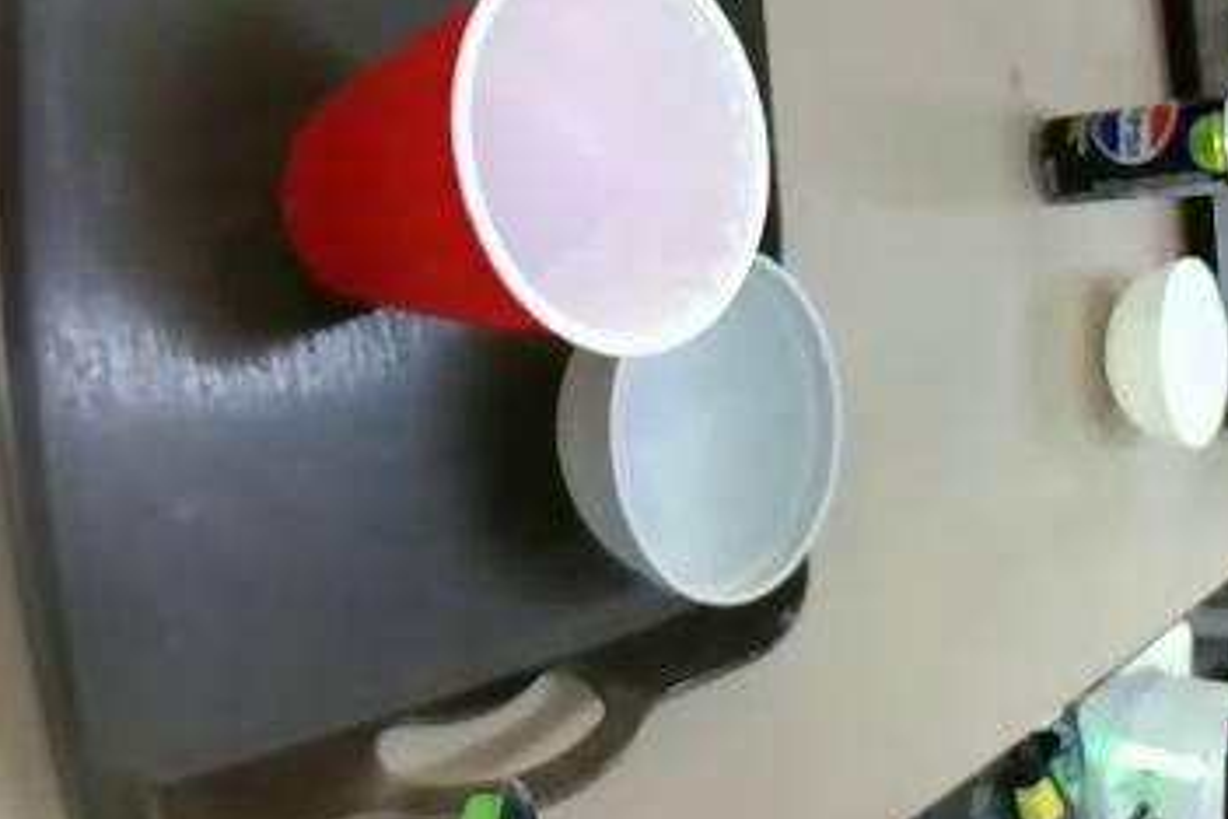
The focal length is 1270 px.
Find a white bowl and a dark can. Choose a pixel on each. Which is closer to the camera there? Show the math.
White bowl: at (701, 449), depth ~ 44.2 cm
Dark can: at (1145, 148), depth ~ 65.8 cm
Depths: 44.2 < 65.8
Answer: white bowl
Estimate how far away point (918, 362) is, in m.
0.607
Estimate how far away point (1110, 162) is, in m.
0.678
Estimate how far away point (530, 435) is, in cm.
41.9
